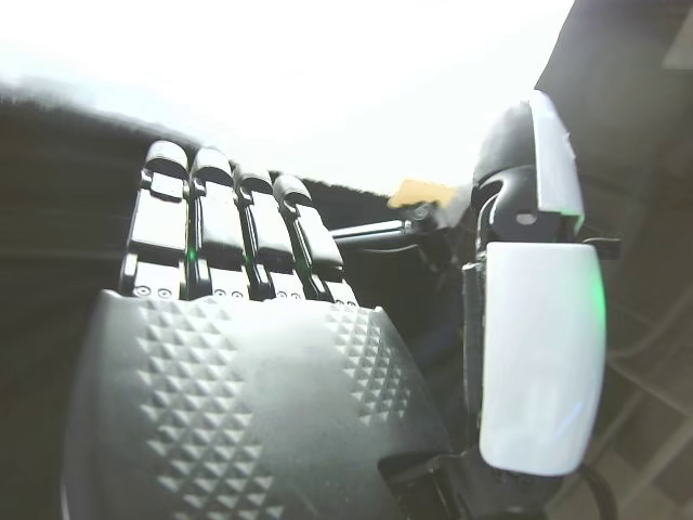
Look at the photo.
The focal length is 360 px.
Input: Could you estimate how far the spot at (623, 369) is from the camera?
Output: 1.85 m
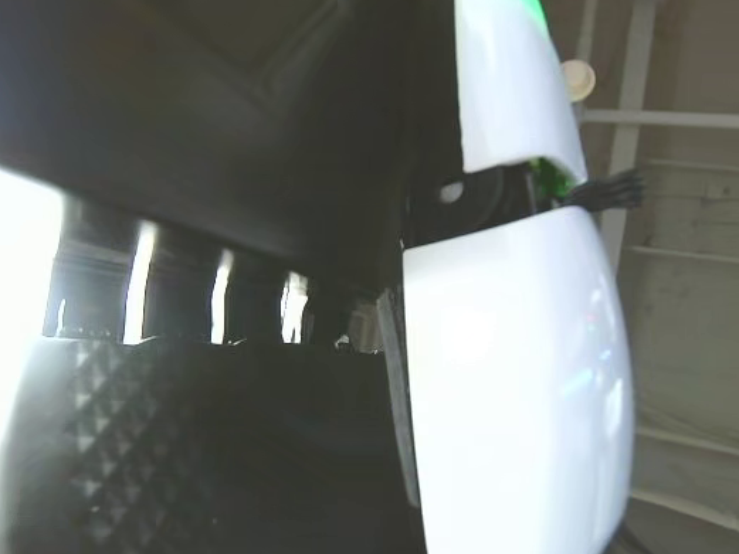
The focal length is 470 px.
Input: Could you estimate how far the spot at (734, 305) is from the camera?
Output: 2.40 m
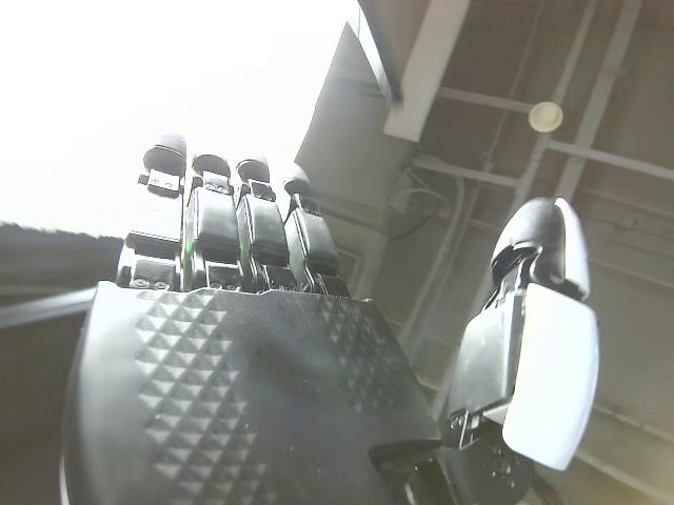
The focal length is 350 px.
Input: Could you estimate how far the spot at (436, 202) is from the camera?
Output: 2.23 m
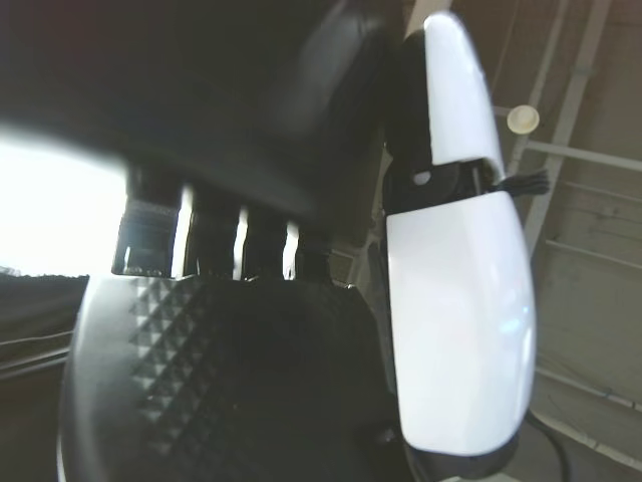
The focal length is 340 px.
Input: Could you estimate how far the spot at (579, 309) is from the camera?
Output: 2.41 m
